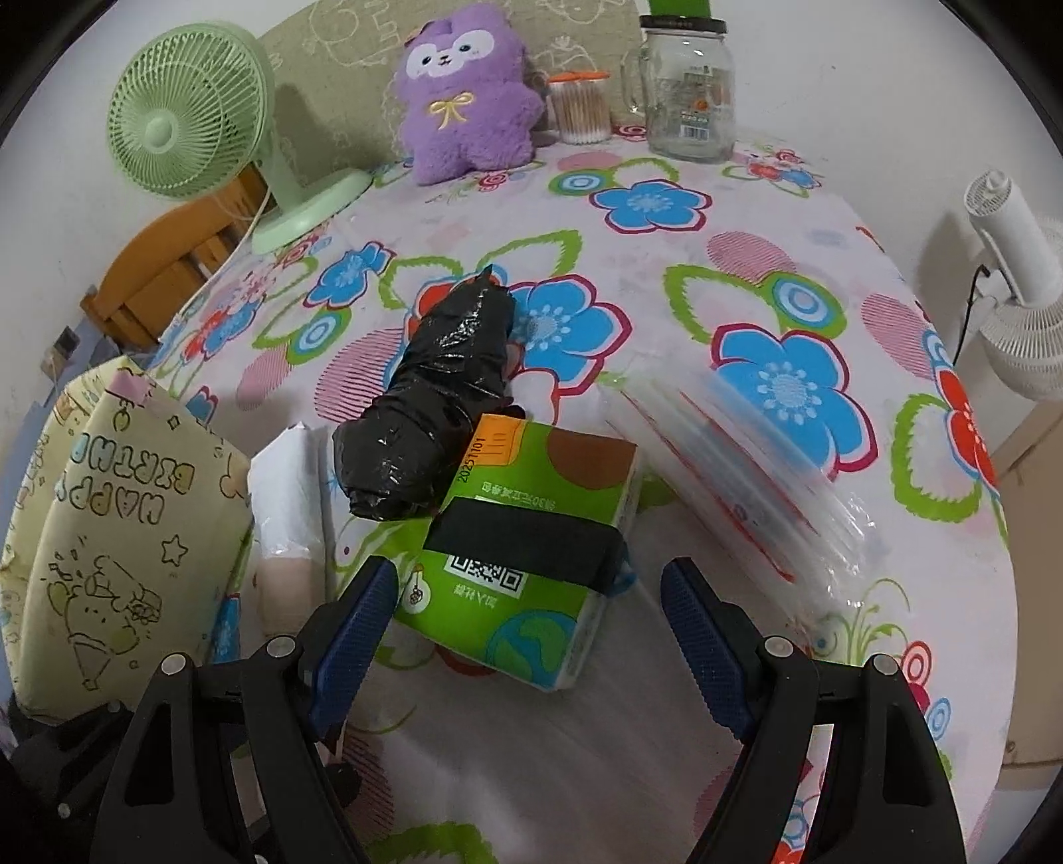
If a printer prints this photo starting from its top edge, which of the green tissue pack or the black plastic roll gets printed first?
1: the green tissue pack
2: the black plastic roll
2: the black plastic roll

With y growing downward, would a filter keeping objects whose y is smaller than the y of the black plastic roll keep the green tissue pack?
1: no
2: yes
1: no

